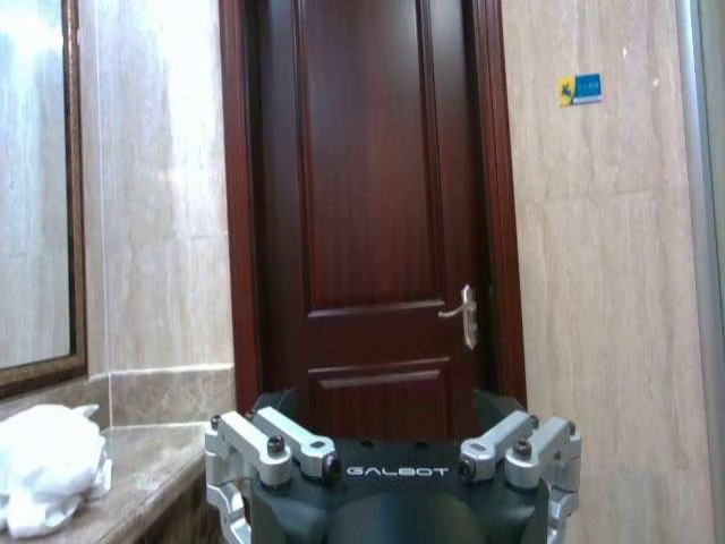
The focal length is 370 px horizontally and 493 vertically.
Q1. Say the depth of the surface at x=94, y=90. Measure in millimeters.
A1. 1161 mm

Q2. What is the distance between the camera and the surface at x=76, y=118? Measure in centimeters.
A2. 102.5 cm

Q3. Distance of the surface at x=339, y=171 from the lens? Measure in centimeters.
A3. 115.3 cm

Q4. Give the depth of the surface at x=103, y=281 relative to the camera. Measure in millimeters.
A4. 1123 mm

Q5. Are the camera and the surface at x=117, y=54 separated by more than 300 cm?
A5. no

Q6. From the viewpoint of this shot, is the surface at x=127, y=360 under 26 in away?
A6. no

